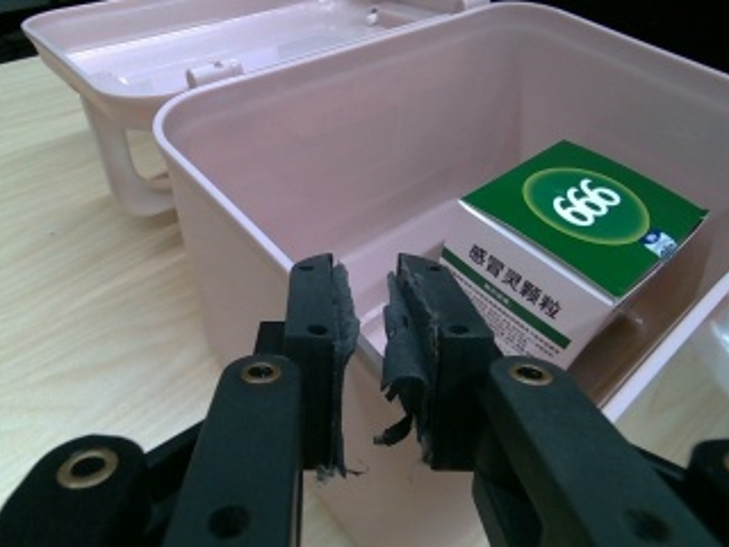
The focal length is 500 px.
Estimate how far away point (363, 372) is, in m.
0.099
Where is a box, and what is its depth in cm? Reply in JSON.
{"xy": [566, 231], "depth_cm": 20.5}
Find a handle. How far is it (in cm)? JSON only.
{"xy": [144, 194], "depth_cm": 27.5}
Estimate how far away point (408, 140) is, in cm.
26.1
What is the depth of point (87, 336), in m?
0.252
